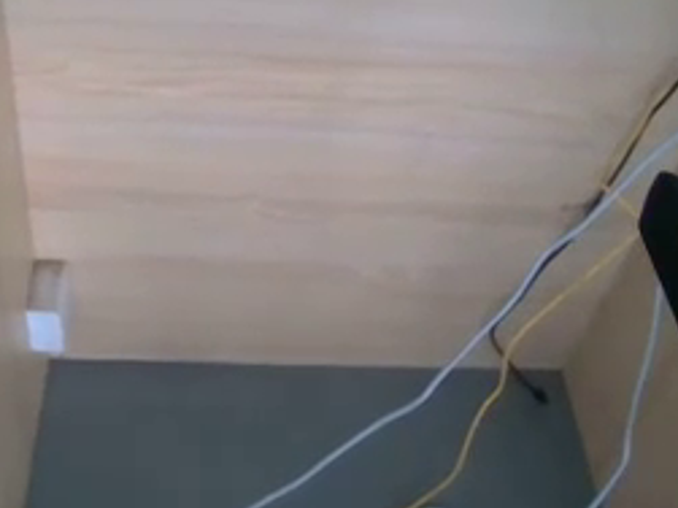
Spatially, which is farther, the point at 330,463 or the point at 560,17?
the point at 330,463

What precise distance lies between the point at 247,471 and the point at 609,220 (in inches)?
21.37

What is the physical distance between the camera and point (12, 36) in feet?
2.758

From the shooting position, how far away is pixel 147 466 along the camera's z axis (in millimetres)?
1140

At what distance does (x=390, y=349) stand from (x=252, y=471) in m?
0.259

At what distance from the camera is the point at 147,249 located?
1079mm

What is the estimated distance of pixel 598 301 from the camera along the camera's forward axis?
1230 mm

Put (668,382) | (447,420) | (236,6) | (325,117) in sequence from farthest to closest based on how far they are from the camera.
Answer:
1. (447,420)
2. (668,382)
3. (325,117)
4. (236,6)

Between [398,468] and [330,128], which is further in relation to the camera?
[398,468]

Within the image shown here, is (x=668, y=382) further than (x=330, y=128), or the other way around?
(x=668, y=382)

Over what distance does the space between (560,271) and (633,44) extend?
332 mm

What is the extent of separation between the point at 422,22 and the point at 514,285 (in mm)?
424

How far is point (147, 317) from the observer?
1171 mm

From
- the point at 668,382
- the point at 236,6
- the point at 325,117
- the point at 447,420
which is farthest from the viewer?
the point at 447,420

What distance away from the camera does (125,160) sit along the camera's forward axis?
0.973 m

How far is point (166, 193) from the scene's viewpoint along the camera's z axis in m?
1.016

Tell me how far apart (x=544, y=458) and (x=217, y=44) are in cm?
71.6

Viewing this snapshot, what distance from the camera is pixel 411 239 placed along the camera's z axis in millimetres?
1120

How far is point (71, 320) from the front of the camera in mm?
1151

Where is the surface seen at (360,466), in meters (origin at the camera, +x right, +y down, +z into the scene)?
(0.027, 0.276, 1.193)

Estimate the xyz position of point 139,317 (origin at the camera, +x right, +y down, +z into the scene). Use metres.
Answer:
(-0.260, 0.085, 1.169)

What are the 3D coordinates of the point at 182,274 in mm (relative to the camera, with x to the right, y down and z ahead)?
(-194, 27, 1117)

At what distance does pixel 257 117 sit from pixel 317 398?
1.476 ft
